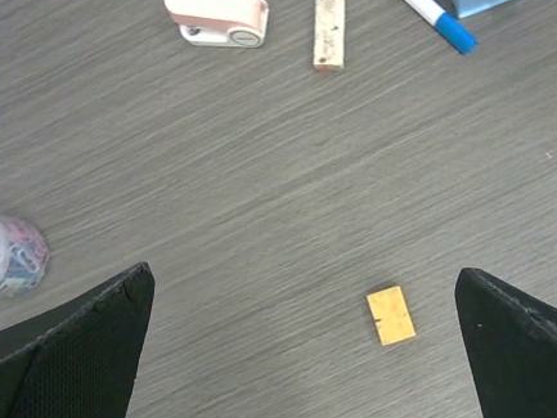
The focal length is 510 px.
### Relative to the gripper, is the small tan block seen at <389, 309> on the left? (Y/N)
N

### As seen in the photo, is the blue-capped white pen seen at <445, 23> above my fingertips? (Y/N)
Y.

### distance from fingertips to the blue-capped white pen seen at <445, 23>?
From the end effector fingertips to the blue-capped white pen seen at <445, 23> it is 25.1 centimetres.

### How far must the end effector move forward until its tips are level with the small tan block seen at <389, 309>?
Only counting the approach direction, the small tan block seen at <389, 309> is forward of the fingertip plane by 7.1 centimetres.

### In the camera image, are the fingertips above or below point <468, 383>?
The fingertips appear above point <468, 383> in the camera image.

